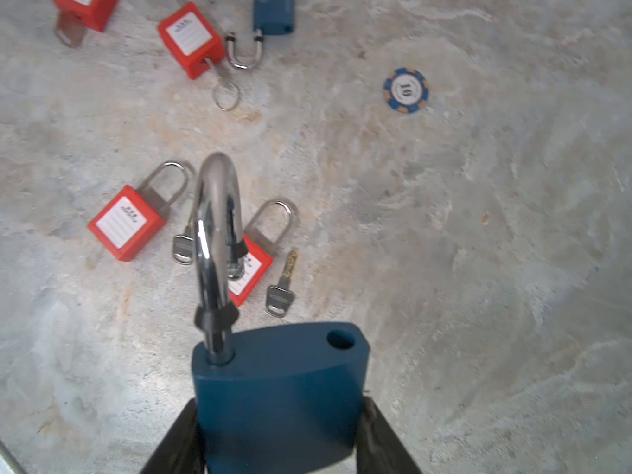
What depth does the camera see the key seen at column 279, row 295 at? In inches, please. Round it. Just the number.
10
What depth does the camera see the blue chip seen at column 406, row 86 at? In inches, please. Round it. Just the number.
11
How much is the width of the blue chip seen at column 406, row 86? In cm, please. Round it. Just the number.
4
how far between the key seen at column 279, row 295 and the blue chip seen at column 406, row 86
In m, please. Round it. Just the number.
0.21
